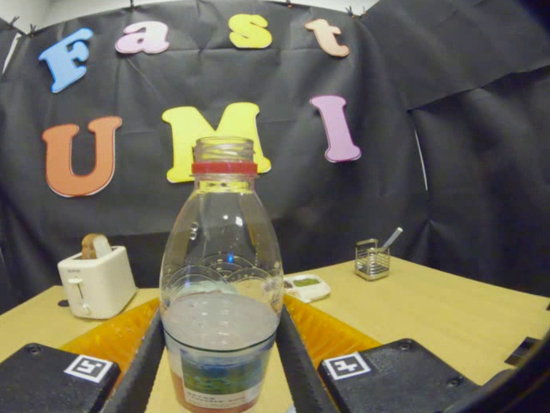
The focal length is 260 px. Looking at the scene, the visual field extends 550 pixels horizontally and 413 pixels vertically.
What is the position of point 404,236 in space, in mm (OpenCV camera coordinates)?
(542, 141, 978)

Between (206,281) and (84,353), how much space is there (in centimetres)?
6.2

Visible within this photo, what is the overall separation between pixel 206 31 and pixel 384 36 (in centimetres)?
87.7

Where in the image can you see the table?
[442,315]

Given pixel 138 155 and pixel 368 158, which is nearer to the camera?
pixel 138 155

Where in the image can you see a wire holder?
[372,259]

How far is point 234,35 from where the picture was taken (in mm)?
833

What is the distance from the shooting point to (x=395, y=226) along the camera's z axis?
964 mm

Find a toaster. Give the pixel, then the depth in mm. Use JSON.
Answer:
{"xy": [96, 281], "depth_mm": 426}

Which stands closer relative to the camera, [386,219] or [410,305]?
[410,305]

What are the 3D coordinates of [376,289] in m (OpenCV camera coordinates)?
(0.247, 0.219, 0.552)

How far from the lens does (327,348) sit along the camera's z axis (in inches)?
3.48

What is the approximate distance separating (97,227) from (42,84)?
2.382ft

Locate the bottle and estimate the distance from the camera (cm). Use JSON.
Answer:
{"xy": [221, 283], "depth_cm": 9.7}

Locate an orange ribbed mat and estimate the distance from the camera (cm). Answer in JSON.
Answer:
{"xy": [115, 334], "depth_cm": 8.6}

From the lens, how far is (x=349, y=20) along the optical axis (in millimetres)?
1004

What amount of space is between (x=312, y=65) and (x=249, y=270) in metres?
1.062

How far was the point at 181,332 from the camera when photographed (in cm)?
9.3

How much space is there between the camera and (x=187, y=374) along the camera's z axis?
0.096 metres

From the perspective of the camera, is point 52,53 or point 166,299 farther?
point 52,53

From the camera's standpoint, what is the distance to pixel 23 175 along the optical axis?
1.915ft

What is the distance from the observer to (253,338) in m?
0.097
